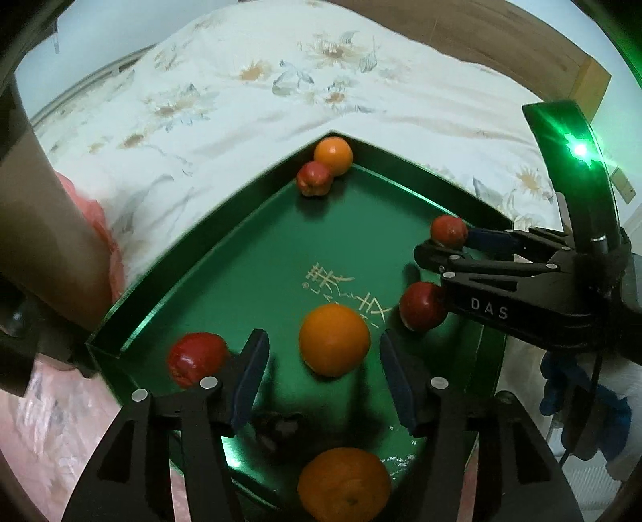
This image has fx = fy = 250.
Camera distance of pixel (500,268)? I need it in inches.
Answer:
4 inches
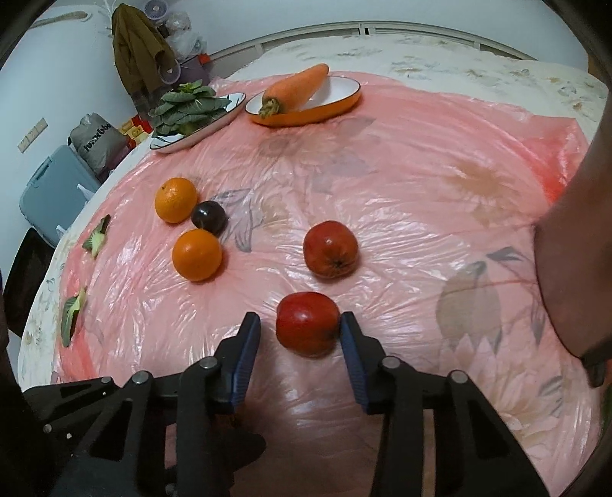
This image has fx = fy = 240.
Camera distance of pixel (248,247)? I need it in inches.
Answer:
6 inches
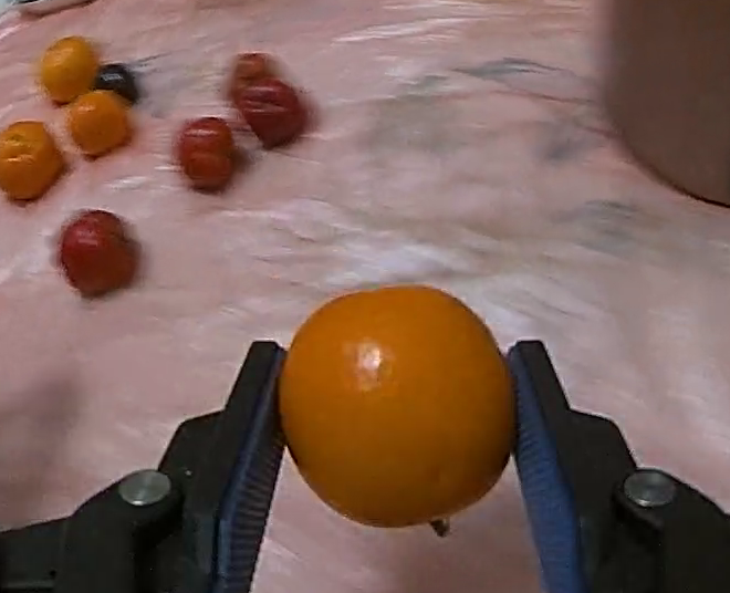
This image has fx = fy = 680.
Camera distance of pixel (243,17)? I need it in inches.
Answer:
15 inches
